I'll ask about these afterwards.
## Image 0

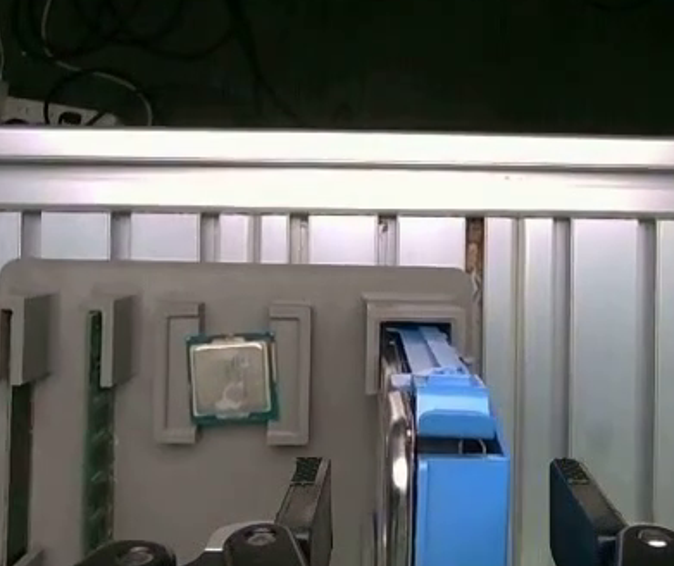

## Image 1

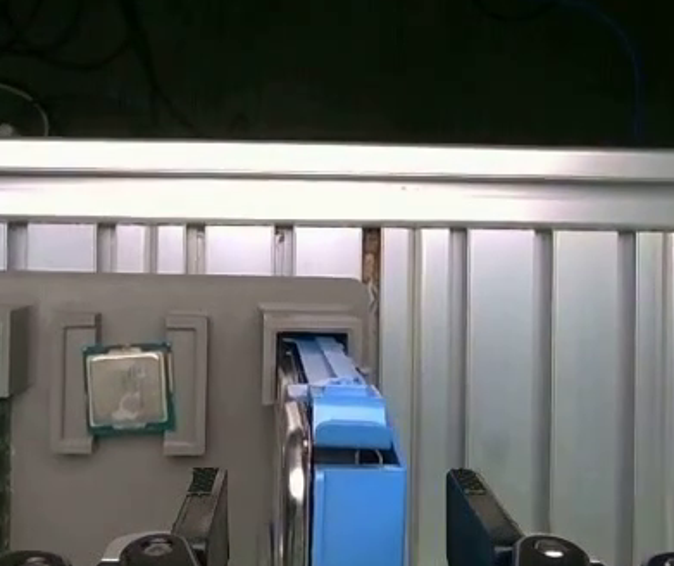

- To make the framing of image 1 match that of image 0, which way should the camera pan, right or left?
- Left
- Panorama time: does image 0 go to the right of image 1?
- No
